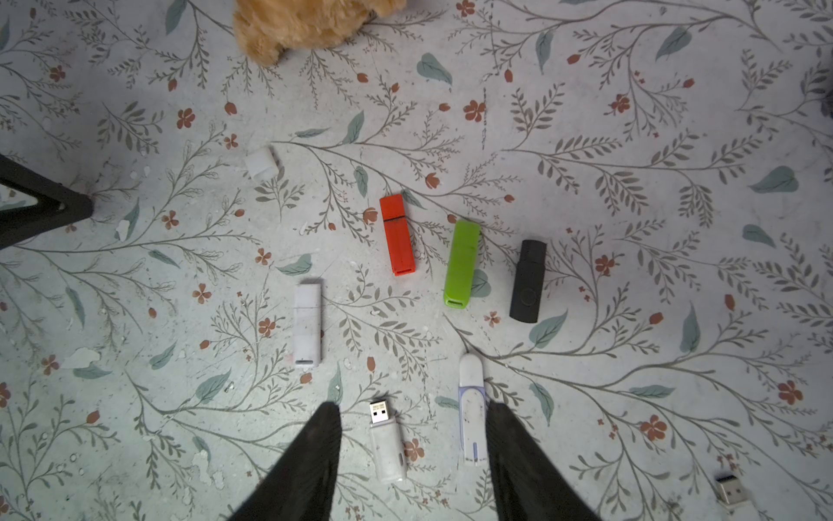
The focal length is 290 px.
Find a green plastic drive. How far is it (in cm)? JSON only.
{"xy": [460, 263], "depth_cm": 20.7}
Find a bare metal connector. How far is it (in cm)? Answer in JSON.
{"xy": [379, 413], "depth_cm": 20.5}
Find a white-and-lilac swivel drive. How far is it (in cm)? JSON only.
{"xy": [471, 408], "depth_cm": 19.8}
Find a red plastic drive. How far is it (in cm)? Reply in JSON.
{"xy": [397, 234], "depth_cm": 21.4}
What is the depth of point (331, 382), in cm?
21.5
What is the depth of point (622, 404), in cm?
20.1
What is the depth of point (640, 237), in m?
0.210
